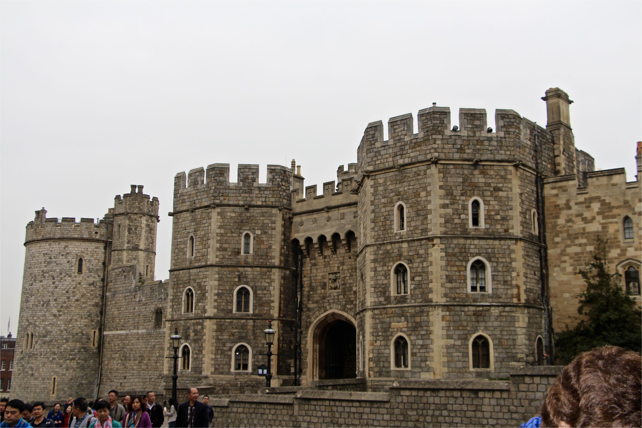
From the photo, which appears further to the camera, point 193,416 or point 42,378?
point 42,378

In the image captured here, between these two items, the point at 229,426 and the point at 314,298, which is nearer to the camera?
the point at 229,426

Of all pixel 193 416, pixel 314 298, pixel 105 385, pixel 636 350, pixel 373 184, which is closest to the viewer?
pixel 193 416

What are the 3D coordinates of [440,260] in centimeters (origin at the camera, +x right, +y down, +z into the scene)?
(328, 128, 1758)

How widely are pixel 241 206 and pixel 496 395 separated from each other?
1331 cm

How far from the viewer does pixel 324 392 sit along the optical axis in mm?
14852

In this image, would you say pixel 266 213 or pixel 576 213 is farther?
pixel 266 213

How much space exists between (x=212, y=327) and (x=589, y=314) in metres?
12.4

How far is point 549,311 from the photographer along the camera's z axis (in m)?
18.7

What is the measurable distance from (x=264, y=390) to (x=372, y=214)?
234 inches

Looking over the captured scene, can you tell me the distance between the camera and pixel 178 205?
2486 centimetres

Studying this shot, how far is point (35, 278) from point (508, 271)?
84.0 feet

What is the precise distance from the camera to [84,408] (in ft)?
30.0

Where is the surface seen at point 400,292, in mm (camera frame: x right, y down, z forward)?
(2259, 2234, 18266)

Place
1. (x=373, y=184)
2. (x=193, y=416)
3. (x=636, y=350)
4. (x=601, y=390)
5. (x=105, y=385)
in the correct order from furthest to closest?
(x=105, y=385)
(x=373, y=184)
(x=636, y=350)
(x=193, y=416)
(x=601, y=390)

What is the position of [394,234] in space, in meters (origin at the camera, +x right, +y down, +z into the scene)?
(2.13, 0.59, 18.58)

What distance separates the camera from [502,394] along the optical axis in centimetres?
1267

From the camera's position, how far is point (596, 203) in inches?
733

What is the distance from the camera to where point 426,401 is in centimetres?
1357

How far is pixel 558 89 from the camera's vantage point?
834 inches

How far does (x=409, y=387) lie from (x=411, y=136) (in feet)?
25.3

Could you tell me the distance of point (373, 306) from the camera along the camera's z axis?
18641 millimetres

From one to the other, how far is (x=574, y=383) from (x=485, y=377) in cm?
1528
